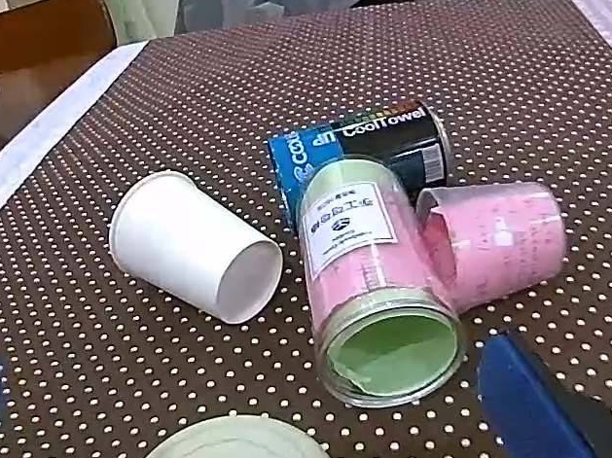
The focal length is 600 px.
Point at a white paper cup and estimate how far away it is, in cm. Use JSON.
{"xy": [189, 259], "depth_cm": 32.5}
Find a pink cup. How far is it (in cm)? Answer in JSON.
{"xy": [494, 240], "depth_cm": 27.5}
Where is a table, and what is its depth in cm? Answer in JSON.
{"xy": [481, 37], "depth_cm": 62.1}
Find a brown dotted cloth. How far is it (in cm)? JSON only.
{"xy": [62, 398], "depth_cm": 31.7}
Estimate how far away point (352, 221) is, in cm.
29.0
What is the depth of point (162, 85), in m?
0.715
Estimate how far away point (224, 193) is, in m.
0.468
